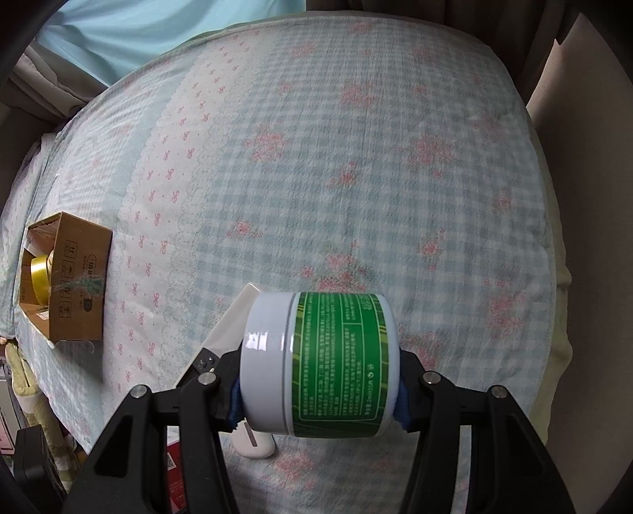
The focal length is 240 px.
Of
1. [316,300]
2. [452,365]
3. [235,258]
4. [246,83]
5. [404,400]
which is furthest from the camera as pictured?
[246,83]

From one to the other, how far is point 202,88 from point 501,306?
494mm

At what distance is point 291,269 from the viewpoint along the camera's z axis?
210mm

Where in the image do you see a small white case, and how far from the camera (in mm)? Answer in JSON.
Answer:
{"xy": [255, 445], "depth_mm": 176}

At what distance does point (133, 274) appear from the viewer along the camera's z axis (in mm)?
247

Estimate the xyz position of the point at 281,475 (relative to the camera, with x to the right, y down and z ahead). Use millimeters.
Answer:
(-37, 210, 178)

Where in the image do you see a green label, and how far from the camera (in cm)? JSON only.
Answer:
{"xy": [320, 363], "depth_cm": 7.5}

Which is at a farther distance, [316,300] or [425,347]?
[425,347]

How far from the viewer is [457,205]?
19.3 centimetres

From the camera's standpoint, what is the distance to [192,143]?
0.258 metres

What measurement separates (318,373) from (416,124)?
0.257m

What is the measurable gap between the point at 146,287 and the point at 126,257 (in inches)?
2.59

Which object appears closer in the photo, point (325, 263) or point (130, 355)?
point (325, 263)

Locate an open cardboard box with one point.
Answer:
(74, 277)

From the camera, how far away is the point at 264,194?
0.226 m

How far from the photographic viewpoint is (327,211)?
0.212 meters

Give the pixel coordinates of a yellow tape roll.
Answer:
(39, 284)

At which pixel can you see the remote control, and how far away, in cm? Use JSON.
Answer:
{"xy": [225, 335], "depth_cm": 19.7}

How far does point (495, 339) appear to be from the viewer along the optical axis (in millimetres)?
166

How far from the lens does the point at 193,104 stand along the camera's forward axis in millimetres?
276

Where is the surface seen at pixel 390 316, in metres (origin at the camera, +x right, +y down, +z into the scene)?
(0.028, 0.018, 0.088)

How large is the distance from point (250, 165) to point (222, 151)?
0.168 ft
